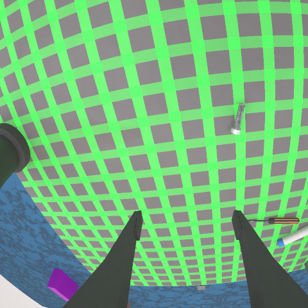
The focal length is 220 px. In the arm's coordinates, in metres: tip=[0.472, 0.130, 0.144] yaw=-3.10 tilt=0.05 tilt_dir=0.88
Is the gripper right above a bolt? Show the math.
Bolt: at (238, 119)
Spot straight below the gripper: (187, 122)
Error right in the picture ≈ 0.062 m
Error up in the picture ≈ 0.010 m
Picture right, in the arm's axes = (cos(yaw), sin(yaw)) = (cos(-3.10), sin(-3.10)) = (-0.999, -0.042)
Picture up, in the arm's axes = (-sin(yaw), cos(yaw)) = (0.042, -0.999)
Move = error right × picture right + error up × picture up = 0.062 × (-0.999, -0.042) + 0.010 × (0.042, -0.999) = (-0.062, -0.013) m
Target = tip + move = (0.472, 0.130) + (-0.062, -0.013) = (0.410, 0.117) m
Distance to move = √((-0.062)² + (-0.013)²) = 0.063 m
Lined up (within 0.02 m)? 0.063 ≥ 0.02, so no
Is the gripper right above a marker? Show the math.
Marker: at (301, 233)
Spot straight below the gripper: (187, 122)
Error right in the picture ≈ 0.239 m
Error up in the picture ≈ -0.221 m
Picture right, in the arm's axes = (cos(yaw), sin(yaw)) = (cos(-3.10), sin(-3.10)) = (-0.999, -0.042)
Picture up, in the arm's axes = (-sin(yaw), cos(yaw)) = (0.042, -0.999)
Move = error right × picture right + error up × picture up = 0.239 × (-0.999, -0.042) + (-0.221) × (0.042, -0.999) = (-0.248, 0.211) m
Target = tip + move = (0.472, 0.130) + (-0.248, 0.211) = (0.224, 0.341) m
Distance to move = √((-0.248)² + 0.211²) = 0.326 m
Lined up (within 0.02 m)? 0.326 ≥ 0.02, so no
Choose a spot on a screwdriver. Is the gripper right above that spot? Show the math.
Screwdriver: at (280, 221)
Spot straight below the gripper: (187, 122)
Error right in the picture ≈ 0.175 m
Error up in the picture ≈ -0.180 m
Picture right, in the arm's axes = (cos(yaw), sin(yaw)) = (cos(-3.10), sin(-3.10)) = (-0.999, -0.042)
Picture up, in the arm's axes = (-sin(yaw), cos(yaw)) = (0.042, -0.999)
Move = error right × picture right + error up × picture up = 0.175 × (-0.999, -0.042) + (-0.180) × (0.042, -0.999) = (-0.182, 0.172) m
Target = tip + move = (0.472, 0.130) + (-0.182, 0.172) = (0.290, 0.302) m
Distance to move = √((-0.182)² + 0.172²) = 0.250 m
Lined up (within 0.02 m)? 0.250 ≥ 0.02, so no
